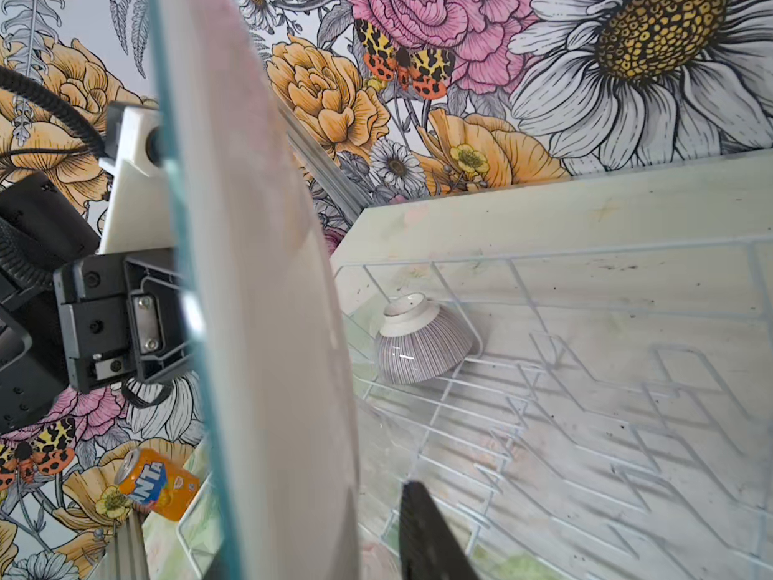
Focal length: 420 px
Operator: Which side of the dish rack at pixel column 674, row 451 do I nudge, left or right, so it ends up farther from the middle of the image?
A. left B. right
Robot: A.
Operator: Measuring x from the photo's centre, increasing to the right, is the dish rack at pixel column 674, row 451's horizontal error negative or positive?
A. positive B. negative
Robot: A.
